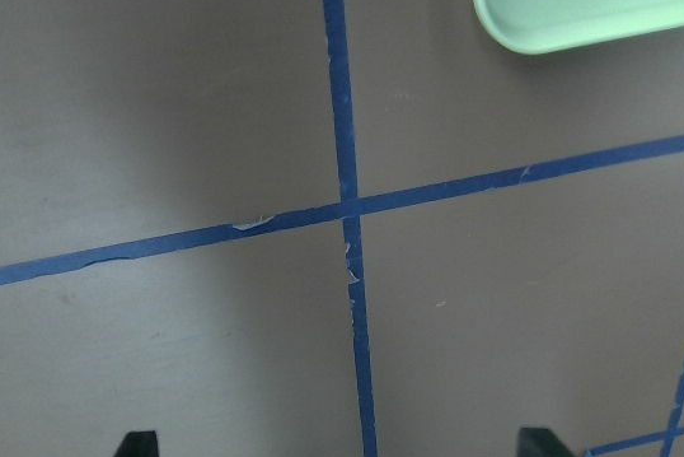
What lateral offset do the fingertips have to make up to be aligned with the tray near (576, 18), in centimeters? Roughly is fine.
right: 12 centimeters

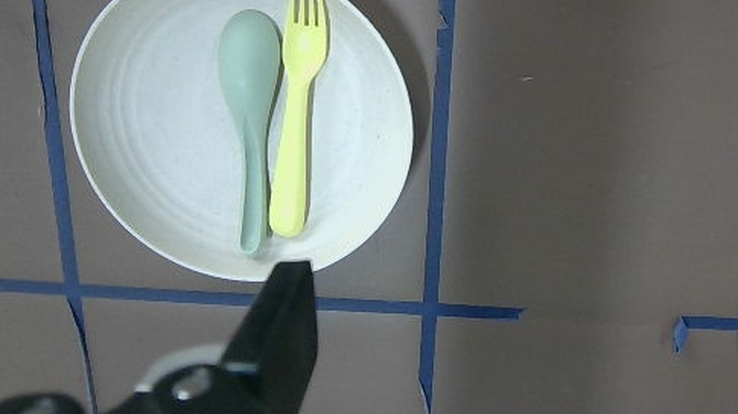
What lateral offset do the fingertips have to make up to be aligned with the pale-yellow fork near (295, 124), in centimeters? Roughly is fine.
left: 13 centimeters

